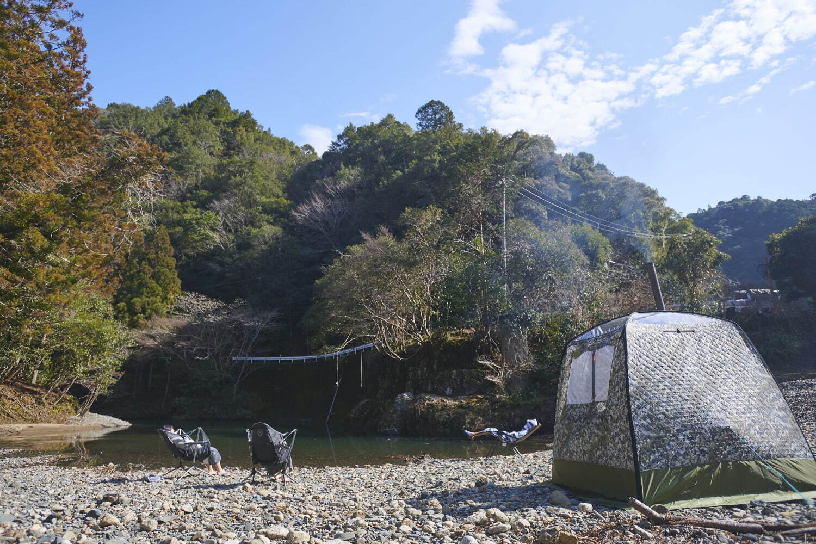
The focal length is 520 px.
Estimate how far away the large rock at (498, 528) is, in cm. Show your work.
Edge pixels: (486, 530), (510, 526)
Real size ≈ 18.2 cm
Size in pixels = √((510 - 486)² + (530 - 526)²) = 24 px
Depth = focal length · real size / size in pixels = 520 · 18.2 / 24 = 394.3 cm
